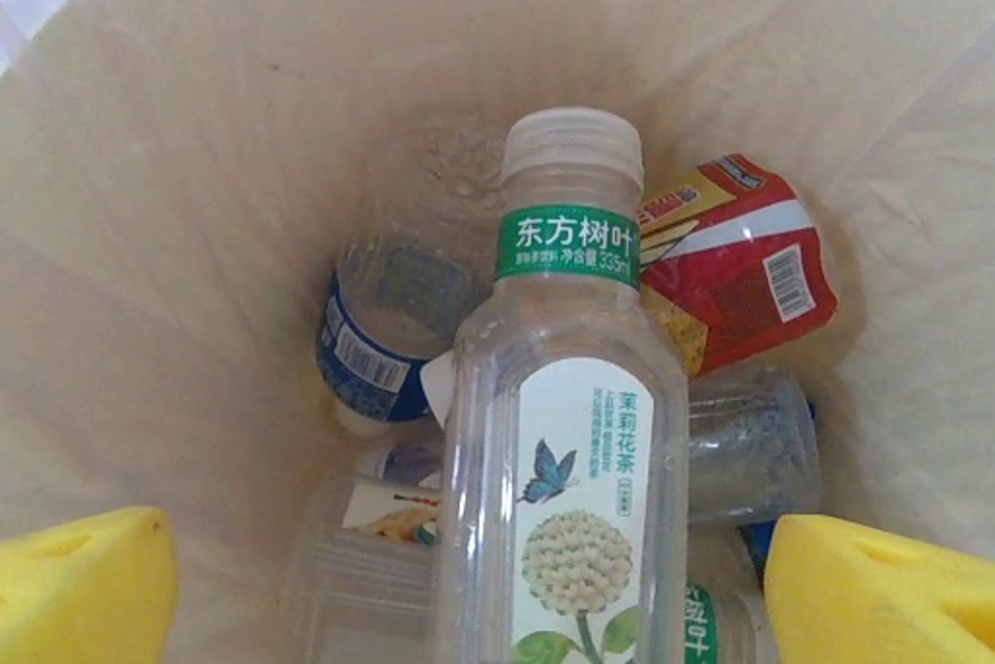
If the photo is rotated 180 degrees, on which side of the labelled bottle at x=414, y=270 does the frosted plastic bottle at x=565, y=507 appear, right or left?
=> Left
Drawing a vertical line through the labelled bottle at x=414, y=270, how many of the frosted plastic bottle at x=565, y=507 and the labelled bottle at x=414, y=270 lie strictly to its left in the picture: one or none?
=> None
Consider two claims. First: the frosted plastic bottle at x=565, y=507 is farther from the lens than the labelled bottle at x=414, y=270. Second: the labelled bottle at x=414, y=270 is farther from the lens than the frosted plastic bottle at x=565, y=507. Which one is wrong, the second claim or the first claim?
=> The first claim
